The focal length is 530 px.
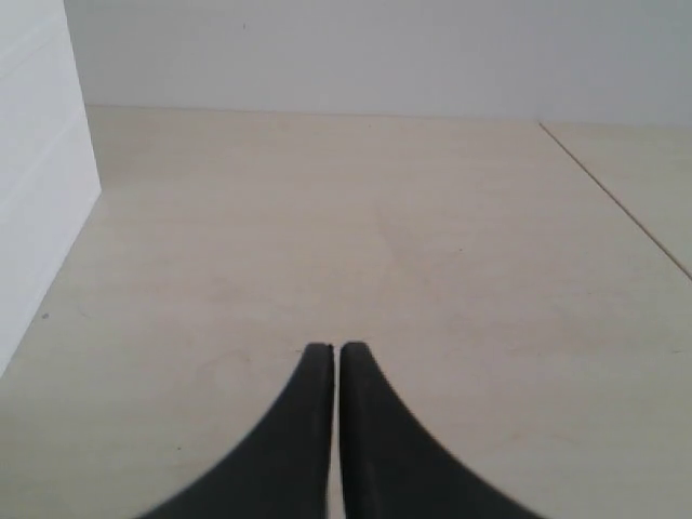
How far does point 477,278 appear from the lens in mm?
397

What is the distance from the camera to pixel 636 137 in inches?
25.83

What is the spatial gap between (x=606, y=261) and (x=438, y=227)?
13.4cm

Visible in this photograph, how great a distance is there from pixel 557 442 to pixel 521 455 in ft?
0.077

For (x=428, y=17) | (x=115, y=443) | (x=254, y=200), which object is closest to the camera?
(x=115, y=443)

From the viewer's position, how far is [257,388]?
299 mm

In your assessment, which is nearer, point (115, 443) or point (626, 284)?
point (115, 443)

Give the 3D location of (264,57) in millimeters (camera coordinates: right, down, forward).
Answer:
(-91, -202, 607)

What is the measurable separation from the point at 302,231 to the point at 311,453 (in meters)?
0.360

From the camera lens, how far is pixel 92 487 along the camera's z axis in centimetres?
24.9

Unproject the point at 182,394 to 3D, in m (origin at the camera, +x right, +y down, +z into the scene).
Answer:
(-0.089, 0.086, 0.293)

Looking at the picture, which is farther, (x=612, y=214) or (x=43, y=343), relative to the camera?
(x=612, y=214)

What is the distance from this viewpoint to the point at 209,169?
0.507 metres

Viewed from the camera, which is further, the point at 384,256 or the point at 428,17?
the point at 428,17

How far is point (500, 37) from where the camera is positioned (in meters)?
0.616

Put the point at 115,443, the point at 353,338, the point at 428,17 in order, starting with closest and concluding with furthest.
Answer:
the point at 115,443, the point at 353,338, the point at 428,17

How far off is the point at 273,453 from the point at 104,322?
0.294 m

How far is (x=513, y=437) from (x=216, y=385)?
163 millimetres

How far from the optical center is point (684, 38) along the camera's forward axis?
2.091 ft

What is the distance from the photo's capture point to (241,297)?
0.359m

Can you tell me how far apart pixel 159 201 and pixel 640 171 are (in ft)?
1.614

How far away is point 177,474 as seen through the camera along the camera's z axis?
0.255 meters

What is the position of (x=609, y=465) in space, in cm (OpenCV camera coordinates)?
(13.6, 11.8, 27.6)
